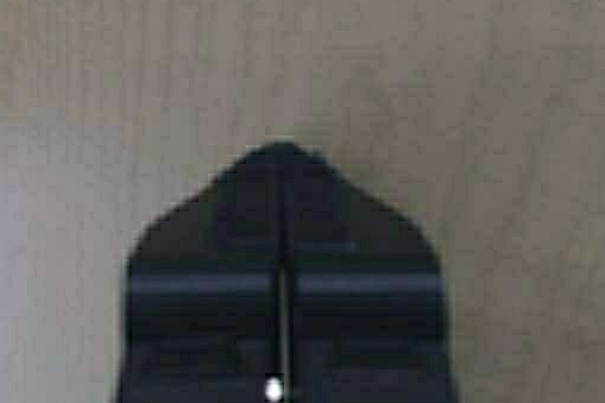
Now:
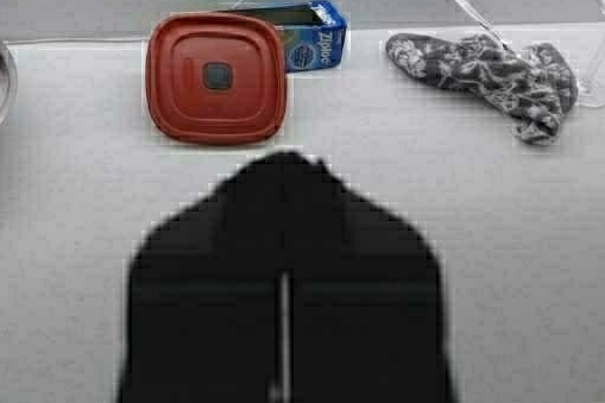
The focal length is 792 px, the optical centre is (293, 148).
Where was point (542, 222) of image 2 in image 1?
out of view
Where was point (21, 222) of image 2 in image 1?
out of view
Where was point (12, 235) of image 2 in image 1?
out of view
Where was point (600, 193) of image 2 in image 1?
out of view
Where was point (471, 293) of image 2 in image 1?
out of view
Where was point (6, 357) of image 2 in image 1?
out of view
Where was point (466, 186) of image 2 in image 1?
out of view
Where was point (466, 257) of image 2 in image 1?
out of view
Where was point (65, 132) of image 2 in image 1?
out of view
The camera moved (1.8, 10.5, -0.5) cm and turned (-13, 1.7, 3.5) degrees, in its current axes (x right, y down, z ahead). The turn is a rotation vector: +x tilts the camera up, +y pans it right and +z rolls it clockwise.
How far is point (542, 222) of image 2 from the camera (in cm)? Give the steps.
Same point in image 1: out of view, so can't triangulate
Depth ~ 74.6 cm
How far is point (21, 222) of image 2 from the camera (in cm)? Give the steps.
Same point in image 1: out of view, so can't triangulate
Depth ~ 64.9 cm
